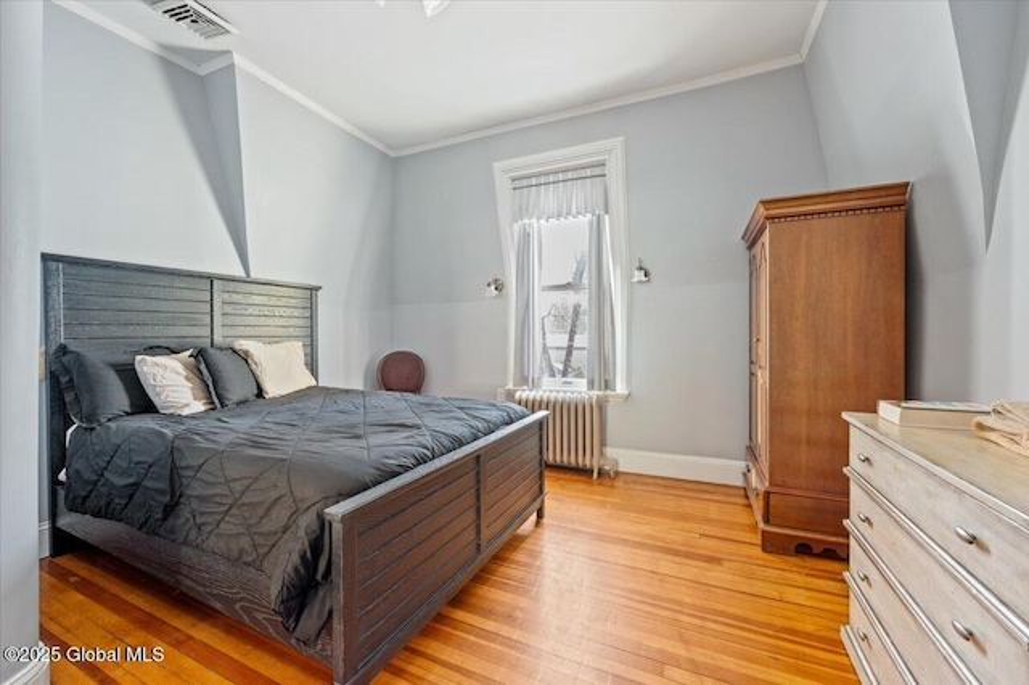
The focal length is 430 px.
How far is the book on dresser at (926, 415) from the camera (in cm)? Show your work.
Endpoints: (876, 408), (989, 413)
Actual span: about 36.2 cm
Span in the image = sqrt((989 - 876)^2 + (413 - 408)^2) = 113 px
Distance = focal length * actual span / span in the image = 430 * 36.2 / 113 = 137.8 cm
